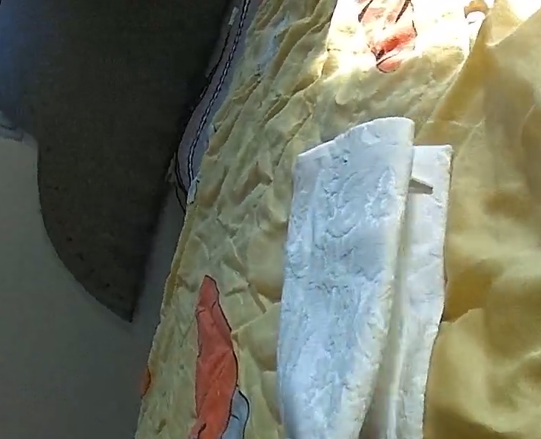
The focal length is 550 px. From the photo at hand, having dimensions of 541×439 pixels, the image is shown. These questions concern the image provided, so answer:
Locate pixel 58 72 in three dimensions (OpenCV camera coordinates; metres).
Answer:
(-0.514, -0.373, 1.251)

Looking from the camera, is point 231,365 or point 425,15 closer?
point 425,15

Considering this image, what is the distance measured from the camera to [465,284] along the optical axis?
0.127 meters

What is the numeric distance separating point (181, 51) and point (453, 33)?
3.966ft

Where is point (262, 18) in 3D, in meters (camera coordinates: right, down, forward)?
(-0.012, -0.212, 0.552)

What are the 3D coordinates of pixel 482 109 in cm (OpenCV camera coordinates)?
(5.9, -3.3, 14.8)

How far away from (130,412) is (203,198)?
44.31 inches

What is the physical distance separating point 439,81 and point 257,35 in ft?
1.345

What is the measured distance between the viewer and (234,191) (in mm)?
443

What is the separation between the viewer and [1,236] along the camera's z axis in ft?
4.387

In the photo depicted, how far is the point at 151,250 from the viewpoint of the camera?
1.406m

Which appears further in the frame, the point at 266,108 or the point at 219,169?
the point at 219,169

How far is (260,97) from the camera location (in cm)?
45.8

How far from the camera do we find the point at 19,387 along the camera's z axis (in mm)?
1418

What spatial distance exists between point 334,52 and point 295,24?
107mm

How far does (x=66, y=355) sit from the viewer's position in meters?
1.432

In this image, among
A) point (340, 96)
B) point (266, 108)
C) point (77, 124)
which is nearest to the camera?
point (340, 96)

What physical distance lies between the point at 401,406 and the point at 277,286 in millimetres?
169

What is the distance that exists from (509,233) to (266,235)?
0.698 ft

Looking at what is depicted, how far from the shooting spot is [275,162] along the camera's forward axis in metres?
0.353

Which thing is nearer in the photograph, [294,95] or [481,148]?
[481,148]

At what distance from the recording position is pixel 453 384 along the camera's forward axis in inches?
4.75

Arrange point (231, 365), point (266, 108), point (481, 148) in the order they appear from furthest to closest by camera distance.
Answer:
point (266, 108) → point (231, 365) → point (481, 148)
